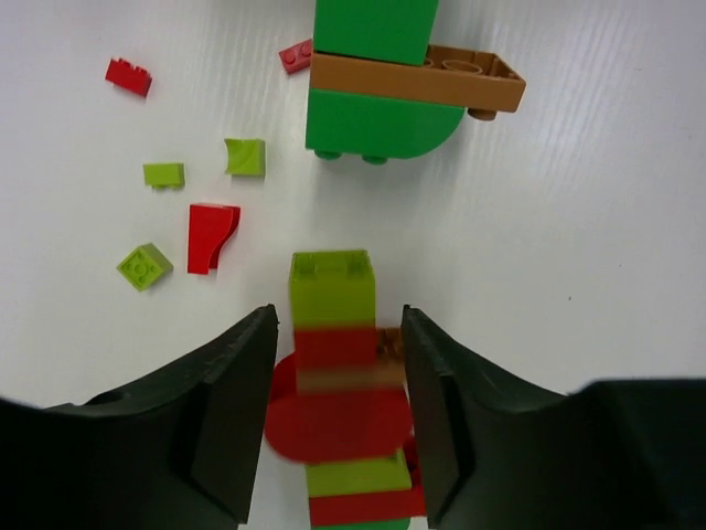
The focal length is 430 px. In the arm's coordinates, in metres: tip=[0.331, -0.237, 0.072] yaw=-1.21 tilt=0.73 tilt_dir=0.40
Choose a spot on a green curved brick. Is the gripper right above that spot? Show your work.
Green curved brick: at (376, 127)
Where the gripper would land: (339, 313)
Error right in the picture ≈ 0.014 m
Error up in the picture ≈ 0.062 m
Picture right, in the arm's axes = (cos(yaw), sin(yaw)) = (cos(-1.21), sin(-1.21)) = (0.353, -0.936)
Picture up, in the arm's axes = (-sin(yaw), cos(yaw)) = (0.936, 0.353)
Move = error right · picture right + error up · picture up = 0.014 · (0.353, -0.936) + 0.062 · (0.936, 0.353) = (0.063, 0.009) m
New position = tip + move = (0.331, -0.237) + (0.063, 0.009) = (0.394, -0.228) m
Distance to move = √(0.063² + 0.009²) = 0.064 m
Lined up (within 0.02 m)? 0.064 ≥ 0.02, so no
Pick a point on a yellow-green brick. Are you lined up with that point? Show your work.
Yellow-green brick: at (368, 475)
Where the gripper would land: (339, 313)
Error right in the picture ≈ 0.010 m
Error up in the picture ≈ -0.082 m
Picture right, in the arm's axes = (cos(yaw), sin(yaw)) = (cos(-1.21), sin(-1.21)) = (0.353, -0.936)
Picture up, in the arm's axes = (-sin(yaw), cos(yaw)) = (0.936, 0.353)
Move = error right · picture right + error up · picture up = 0.010 · (0.353, -0.936) + (-0.082) · (0.936, 0.353) = (-0.073, -0.038) m
New position = tip + move = (0.331, -0.237) + (-0.073, -0.038) = (0.258, -0.275) m
Distance to move = √((-0.073)² + (-0.038)²) = 0.082 m
Lined up (within 0.02 m)? 0.082 ≥ 0.02, so no
